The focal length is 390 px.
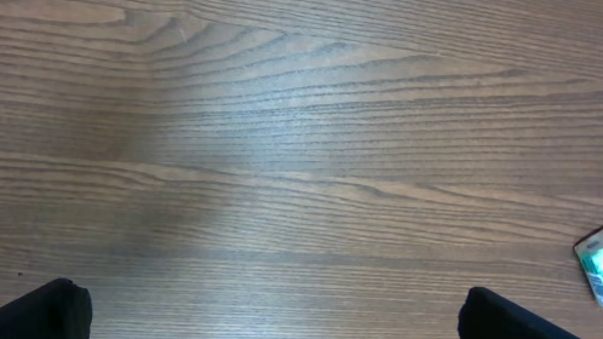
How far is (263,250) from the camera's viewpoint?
35.0 centimetres

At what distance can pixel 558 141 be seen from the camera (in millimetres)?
415

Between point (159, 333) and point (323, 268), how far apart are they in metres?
0.16

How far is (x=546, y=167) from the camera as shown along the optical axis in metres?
0.41

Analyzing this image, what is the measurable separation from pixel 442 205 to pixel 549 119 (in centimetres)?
14.1

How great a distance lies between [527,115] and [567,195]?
9.8cm

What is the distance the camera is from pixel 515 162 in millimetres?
405

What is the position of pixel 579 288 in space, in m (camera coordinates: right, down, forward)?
(0.297, 0.128, 0.443)

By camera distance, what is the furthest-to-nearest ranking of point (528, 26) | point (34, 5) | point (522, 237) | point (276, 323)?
1. point (522, 237)
2. point (528, 26)
3. point (276, 323)
4. point (34, 5)

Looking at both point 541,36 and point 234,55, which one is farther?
point 541,36

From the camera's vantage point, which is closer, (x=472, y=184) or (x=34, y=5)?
(x=34, y=5)

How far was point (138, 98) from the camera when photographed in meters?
0.31

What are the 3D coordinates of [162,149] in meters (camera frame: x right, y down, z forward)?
(-0.115, -0.017, 0.319)

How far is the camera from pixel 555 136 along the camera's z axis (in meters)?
0.41

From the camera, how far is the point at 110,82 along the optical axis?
303 mm

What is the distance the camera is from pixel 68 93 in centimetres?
29.6

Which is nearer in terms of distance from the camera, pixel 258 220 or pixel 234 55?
pixel 234 55

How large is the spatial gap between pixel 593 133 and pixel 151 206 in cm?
44.4

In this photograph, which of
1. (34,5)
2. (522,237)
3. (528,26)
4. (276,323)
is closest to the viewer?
(34,5)

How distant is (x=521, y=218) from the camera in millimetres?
414

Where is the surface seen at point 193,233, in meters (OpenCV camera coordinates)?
(-0.094, 0.055, 0.333)

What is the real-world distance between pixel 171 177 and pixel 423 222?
23.8cm
